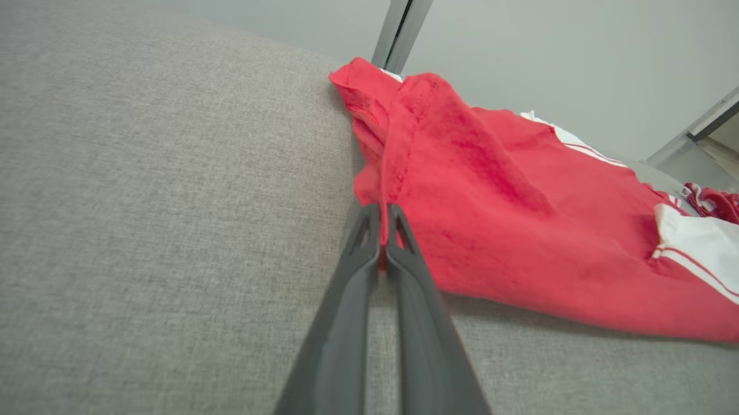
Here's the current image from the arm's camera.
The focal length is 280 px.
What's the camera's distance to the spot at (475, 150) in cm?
Approximately 17.2 cm.
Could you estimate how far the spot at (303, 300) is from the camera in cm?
Roughly 12.4 cm.
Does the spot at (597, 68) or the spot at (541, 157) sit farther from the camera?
the spot at (597, 68)
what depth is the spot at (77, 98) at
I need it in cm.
The depth is 15.3 cm.
